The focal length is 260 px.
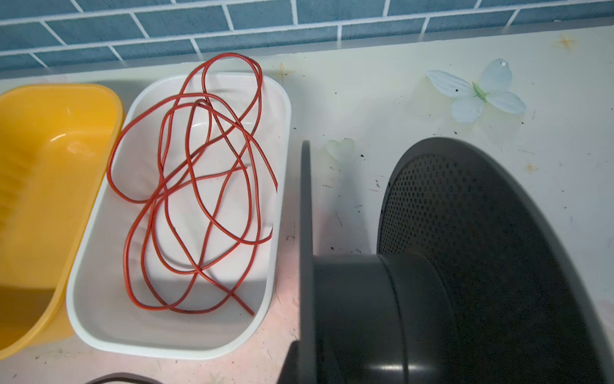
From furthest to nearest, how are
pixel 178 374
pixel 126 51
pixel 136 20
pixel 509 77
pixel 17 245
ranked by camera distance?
pixel 126 51
pixel 136 20
pixel 509 77
pixel 17 245
pixel 178 374

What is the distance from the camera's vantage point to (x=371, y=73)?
35.1cm

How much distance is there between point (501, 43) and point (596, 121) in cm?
14.3

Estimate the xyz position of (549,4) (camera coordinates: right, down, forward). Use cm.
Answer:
(33.3, -24.1, 36.9)

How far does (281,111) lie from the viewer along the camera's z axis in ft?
0.895

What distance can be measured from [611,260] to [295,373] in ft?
1.125

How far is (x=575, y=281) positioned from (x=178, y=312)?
0.279 metres

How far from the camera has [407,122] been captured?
0.319m

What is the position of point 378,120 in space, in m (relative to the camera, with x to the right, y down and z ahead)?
(0.087, -0.080, 0.322)

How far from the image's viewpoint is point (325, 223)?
277 millimetres

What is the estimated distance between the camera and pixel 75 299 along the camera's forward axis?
199mm

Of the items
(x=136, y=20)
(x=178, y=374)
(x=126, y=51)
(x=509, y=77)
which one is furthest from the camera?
(x=126, y=51)

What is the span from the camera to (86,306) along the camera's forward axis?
0.202 metres

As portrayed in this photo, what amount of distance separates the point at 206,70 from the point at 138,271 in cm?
20.3

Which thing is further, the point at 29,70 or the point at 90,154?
the point at 29,70

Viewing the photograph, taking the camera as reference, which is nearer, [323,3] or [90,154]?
[90,154]

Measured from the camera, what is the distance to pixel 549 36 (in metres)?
0.357

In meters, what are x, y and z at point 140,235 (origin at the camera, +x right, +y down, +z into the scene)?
(-0.176, 0.044, 0.276)

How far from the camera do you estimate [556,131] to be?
0.993 ft

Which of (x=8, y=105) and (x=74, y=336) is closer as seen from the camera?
(x=74, y=336)

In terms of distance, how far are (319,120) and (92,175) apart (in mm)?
282

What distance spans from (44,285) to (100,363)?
0.103 m

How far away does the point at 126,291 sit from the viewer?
0.786 ft
